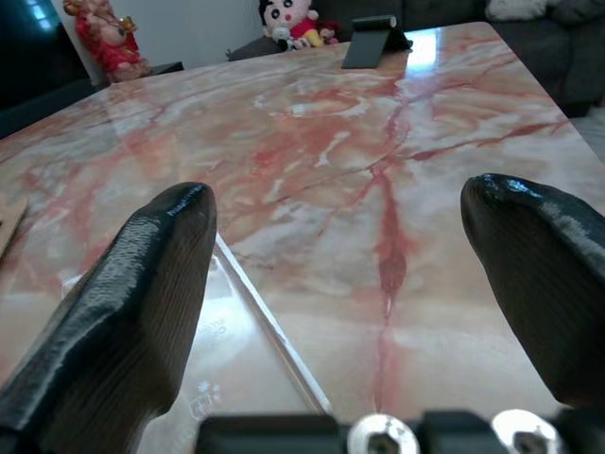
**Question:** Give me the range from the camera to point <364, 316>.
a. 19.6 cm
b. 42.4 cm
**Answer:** a. 19.6 cm

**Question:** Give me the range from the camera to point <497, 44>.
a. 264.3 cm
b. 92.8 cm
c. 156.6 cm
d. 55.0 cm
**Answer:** d. 55.0 cm

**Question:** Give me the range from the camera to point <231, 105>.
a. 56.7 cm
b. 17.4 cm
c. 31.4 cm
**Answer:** a. 56.7 cm

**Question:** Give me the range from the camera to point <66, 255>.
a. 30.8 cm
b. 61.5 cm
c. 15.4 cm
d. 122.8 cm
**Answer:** a. 30.8 cm

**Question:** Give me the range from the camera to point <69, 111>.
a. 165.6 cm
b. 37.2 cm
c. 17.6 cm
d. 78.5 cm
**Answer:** d. 78.5 cm

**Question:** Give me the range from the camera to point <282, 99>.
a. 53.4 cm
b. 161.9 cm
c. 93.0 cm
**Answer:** a. 53.4 cm

